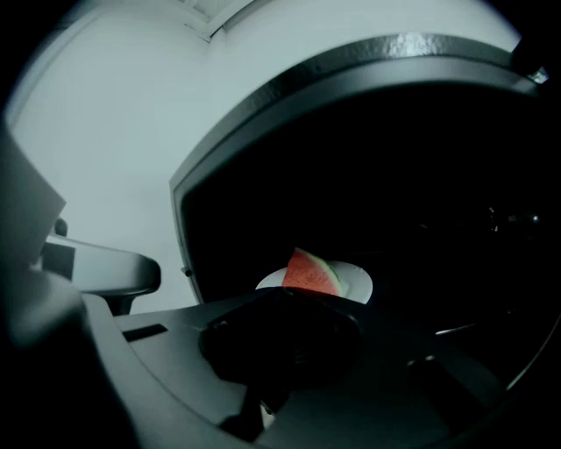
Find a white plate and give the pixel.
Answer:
(355,283)

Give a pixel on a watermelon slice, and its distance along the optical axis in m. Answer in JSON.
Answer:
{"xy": [308, 273], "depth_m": 0.152}

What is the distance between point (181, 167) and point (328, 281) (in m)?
0.200

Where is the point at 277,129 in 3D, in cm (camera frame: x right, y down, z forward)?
(-0.3, -4.2, 5.2)

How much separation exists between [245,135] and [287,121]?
2.4 cm

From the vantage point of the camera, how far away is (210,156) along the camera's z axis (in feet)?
0.254

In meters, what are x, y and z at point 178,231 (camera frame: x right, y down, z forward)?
(-0.116, 0.010, 0.122)

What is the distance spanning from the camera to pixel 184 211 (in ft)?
0.369

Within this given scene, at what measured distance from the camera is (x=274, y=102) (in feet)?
0.160

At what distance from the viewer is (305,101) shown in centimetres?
4.3

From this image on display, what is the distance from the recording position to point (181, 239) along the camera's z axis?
4.74 inches

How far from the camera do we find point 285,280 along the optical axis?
0.519 ft

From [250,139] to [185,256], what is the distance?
13.3 cm

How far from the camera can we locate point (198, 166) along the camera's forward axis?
0.087 metres

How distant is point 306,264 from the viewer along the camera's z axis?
159mm

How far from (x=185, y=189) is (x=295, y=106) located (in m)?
0.115
